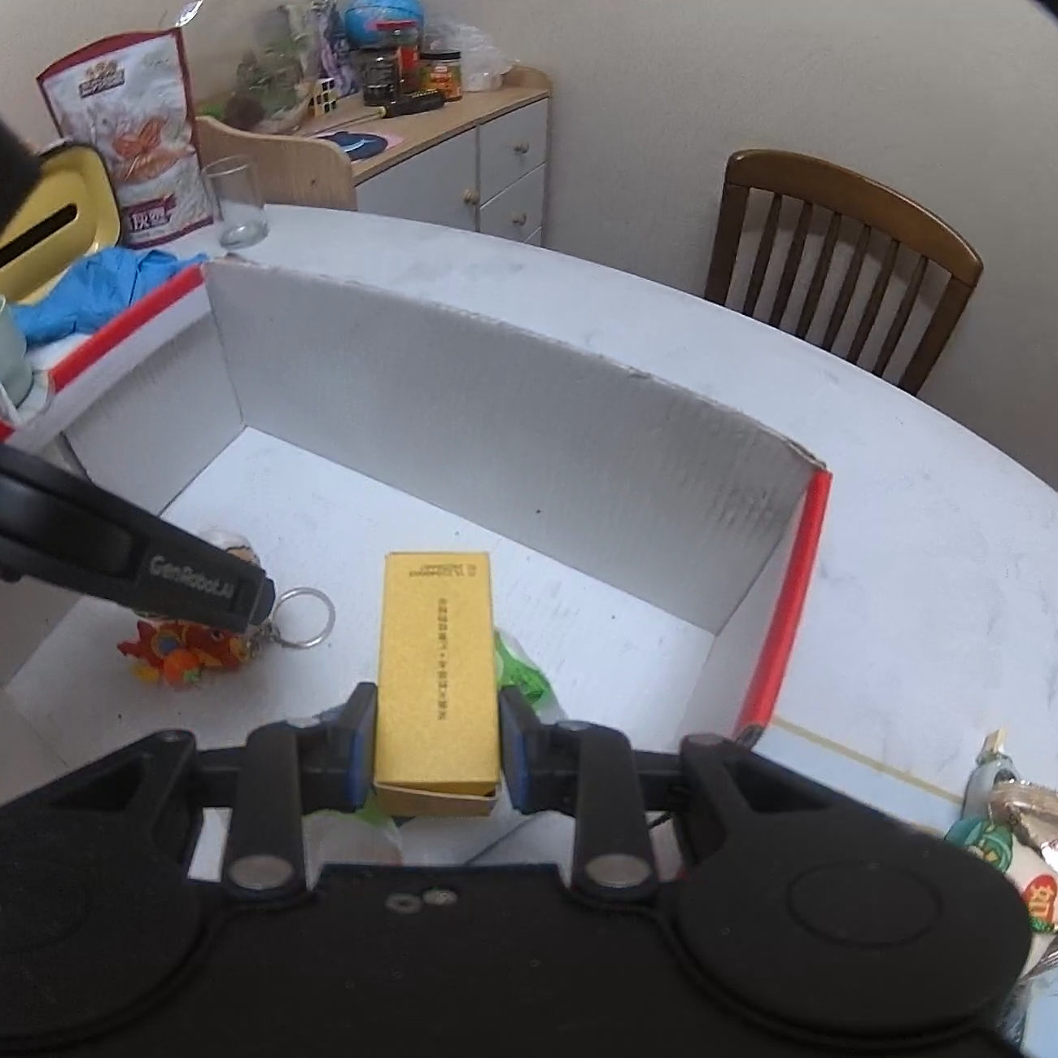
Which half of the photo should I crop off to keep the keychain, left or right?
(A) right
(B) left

(A)

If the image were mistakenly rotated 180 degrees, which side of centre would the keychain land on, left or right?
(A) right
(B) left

(A)

